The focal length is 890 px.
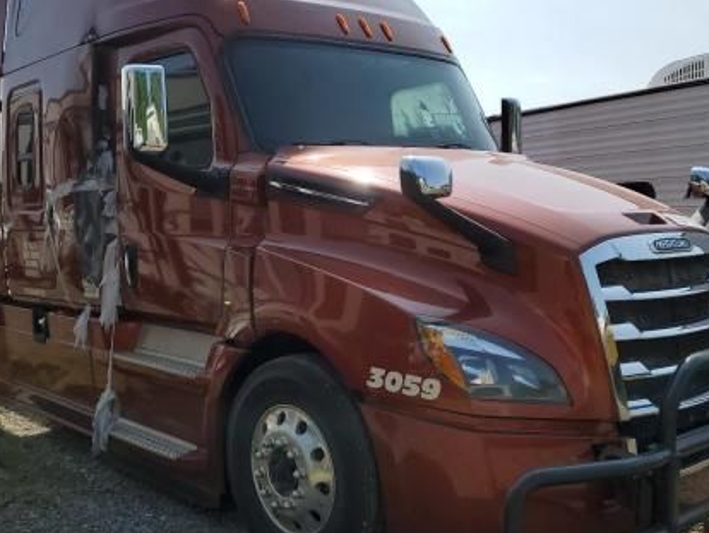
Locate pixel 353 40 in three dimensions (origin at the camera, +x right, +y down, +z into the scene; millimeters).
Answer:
(-6, -1266, 4937)

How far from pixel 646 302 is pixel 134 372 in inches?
110

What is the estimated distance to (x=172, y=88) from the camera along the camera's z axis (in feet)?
15.5

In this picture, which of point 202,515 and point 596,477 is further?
point 202,515

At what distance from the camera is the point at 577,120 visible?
28.5 feet

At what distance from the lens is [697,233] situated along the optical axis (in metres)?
4.11

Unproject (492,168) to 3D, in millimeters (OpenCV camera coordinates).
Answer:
(682, -486, 4428)

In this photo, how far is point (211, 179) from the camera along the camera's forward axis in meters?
4.40

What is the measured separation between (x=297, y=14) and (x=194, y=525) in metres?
2.78

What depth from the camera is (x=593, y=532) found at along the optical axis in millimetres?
3407

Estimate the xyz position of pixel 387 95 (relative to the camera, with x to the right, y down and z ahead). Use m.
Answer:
(0.18, -0.95, 4.92)

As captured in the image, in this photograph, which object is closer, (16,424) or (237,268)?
(237,268)

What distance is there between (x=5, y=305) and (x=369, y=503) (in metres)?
4.05

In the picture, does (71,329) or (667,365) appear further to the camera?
(71,329)

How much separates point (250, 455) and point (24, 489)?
1.89 metres

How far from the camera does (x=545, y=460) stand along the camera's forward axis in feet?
10.9

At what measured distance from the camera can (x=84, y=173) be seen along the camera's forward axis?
541cm

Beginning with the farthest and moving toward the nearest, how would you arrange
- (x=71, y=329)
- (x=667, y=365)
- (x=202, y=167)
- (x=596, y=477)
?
1. (x=71, y=329)
2. (x=202, y=167)
3. (x=667, y=365)
4. (x=596, y=477)

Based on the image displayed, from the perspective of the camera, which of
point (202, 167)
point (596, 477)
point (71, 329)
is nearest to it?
point (596, 477)

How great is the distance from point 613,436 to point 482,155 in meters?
1.93

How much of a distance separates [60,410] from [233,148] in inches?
95.8

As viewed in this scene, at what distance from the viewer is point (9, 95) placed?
20.7ft

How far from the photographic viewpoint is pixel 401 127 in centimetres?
484
